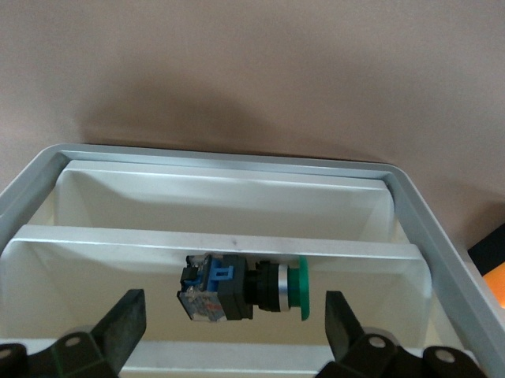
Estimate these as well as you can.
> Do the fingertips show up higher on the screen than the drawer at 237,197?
no
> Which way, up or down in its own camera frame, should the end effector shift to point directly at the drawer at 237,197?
up
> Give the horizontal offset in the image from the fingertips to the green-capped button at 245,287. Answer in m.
right by 0.004
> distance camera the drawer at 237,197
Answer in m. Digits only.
0.246
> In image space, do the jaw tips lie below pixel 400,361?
no
